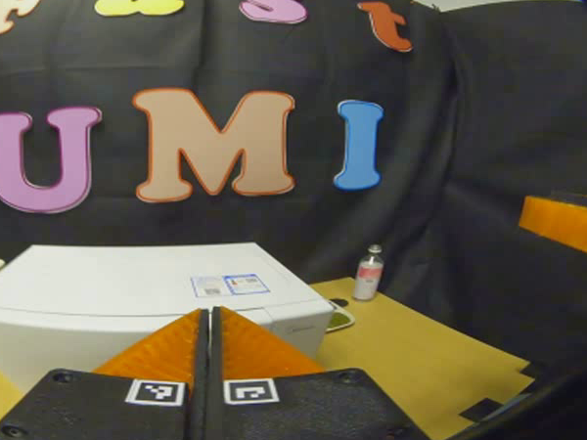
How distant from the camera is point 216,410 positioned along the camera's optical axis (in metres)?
0.065

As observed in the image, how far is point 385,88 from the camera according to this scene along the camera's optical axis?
29.62 inches

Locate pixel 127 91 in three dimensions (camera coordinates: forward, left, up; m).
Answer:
(0.525, 0.329, 0.305)

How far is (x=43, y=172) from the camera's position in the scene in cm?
49.9

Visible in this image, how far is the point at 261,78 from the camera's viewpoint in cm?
64.0

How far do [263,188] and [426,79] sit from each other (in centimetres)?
59.7

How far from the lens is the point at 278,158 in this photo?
0.707 m

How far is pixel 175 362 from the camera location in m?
0.091

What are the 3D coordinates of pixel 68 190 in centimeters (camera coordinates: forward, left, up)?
(53.0, 46.8, 6.6)

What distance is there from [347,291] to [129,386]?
836 millimetres

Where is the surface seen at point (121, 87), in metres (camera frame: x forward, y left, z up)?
(0.517, 0.340, 0.314)

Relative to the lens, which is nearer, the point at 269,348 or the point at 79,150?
the point at 269,348

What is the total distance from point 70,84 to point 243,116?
0.392 metres

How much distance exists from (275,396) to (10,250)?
786mm

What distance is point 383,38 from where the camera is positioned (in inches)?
27.50

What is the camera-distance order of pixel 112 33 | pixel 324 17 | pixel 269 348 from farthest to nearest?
pixel 324 17 > pixel 112 33 > pixel 269 348

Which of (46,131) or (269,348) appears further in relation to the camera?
(46,131)

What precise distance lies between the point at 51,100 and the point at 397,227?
990mm

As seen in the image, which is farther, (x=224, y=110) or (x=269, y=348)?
(x=224, y=110)

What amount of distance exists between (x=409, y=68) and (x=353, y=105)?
245 mm

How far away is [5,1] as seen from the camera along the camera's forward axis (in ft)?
0.995

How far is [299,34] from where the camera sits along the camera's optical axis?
2.100 ft

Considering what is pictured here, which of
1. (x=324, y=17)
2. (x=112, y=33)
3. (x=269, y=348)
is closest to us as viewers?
(x=269, y=348)
